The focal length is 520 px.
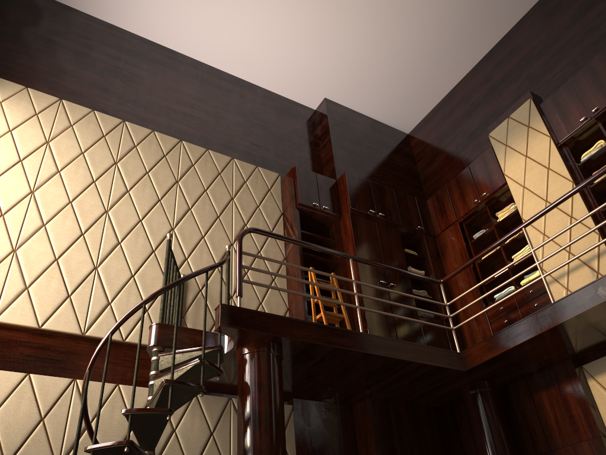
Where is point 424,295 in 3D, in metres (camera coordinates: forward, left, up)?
(5.72, -1.32, -0.74)

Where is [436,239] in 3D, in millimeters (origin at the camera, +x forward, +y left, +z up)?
(6234, -1585, -144)

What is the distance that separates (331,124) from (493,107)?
2.02 metres

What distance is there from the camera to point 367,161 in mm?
6867

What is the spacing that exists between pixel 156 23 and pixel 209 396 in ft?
14.2

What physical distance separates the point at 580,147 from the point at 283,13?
3.55 m

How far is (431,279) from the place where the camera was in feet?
15.9

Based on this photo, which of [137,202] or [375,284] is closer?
[137,202]

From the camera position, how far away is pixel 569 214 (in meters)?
4.74

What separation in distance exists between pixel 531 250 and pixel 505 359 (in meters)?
0.90

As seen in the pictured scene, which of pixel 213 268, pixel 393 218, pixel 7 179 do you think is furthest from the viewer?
pixel 393 218

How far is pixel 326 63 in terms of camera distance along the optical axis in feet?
22.1

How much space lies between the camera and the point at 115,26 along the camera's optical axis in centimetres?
611

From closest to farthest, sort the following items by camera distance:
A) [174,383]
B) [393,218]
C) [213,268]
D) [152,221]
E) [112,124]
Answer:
[174,383], [213,268], [152,221], [112,124], [393,218]

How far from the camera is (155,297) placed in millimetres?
3353

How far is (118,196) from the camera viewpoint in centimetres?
477

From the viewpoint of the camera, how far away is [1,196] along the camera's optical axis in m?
4.19

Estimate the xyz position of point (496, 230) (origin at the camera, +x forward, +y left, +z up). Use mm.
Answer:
(5577, -2060, -28)

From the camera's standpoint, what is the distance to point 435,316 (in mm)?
5691

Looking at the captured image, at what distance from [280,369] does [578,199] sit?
309cm

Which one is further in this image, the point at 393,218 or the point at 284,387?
the point at 393,218

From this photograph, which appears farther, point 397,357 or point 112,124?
point 112,124

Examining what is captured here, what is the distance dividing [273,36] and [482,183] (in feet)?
9.95
